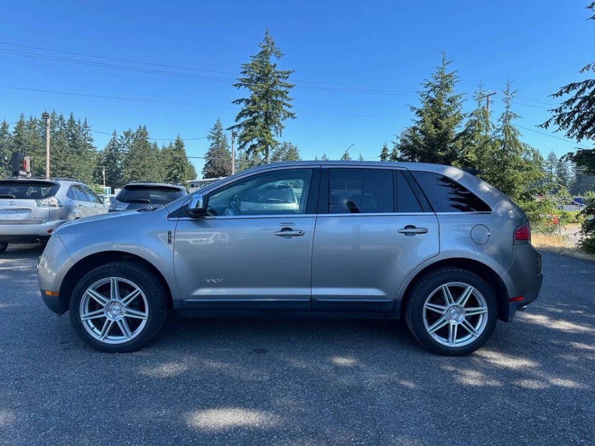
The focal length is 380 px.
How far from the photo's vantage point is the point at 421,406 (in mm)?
2666

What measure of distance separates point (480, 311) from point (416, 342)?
2.31 ft

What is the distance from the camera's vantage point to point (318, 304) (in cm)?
345

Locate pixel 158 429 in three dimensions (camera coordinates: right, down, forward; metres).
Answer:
(-0.87, 1.29, 2.37)

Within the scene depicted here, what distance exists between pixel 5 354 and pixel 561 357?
5.04 metres

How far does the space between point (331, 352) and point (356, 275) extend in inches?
30.7

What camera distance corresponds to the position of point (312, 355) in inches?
137

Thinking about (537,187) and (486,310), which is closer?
(486,310)

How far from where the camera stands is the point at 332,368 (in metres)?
3.22

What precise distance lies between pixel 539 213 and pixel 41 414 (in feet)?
56.8

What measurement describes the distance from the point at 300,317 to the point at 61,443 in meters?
1.97

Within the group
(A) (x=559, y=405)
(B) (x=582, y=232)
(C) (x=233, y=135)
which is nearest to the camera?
(A) (x=559, y=405)

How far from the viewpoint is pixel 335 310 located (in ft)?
11.4

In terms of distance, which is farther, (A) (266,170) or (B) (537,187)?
(B) (537,187)

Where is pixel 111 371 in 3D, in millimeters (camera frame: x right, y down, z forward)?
(-1532, 1221, 3121)

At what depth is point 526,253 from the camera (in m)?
3.44

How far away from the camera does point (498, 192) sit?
3.66 meters

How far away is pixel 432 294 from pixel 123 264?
2.80m

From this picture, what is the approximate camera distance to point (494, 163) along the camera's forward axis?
14930mm

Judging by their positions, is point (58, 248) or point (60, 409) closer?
point (60, 409)

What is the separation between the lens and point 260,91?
34938 mm

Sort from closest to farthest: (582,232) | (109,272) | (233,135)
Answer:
1. (109,272)
2. (582,232)
3. (233,135)

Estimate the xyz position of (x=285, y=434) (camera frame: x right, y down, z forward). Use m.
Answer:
(-0.07, 1.30, 2.34)
